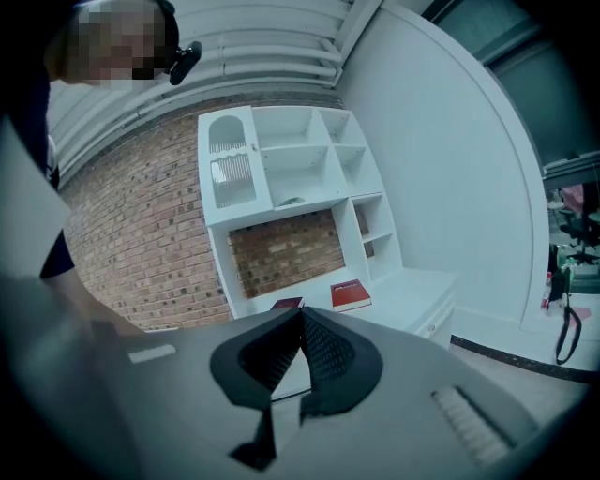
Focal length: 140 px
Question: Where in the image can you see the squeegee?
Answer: I'd need a view that shows the squeegee, and this one doesn't.

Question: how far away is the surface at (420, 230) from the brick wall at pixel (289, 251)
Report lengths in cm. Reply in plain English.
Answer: 95.3 cm

